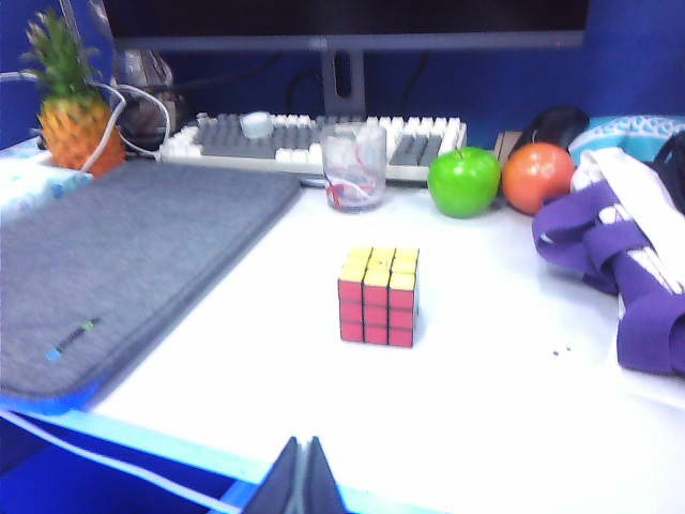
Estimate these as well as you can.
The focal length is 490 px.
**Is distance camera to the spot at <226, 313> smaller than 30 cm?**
no

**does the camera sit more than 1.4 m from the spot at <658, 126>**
no

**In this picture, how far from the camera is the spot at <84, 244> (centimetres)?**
49.7 cm, roughly.

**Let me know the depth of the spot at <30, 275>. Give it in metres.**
Its depth is about 0.445 m.

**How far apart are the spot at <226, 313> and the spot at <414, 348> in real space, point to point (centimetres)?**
Best guess: 16.6 cm.

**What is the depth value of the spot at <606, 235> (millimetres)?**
It's 381 mm away.

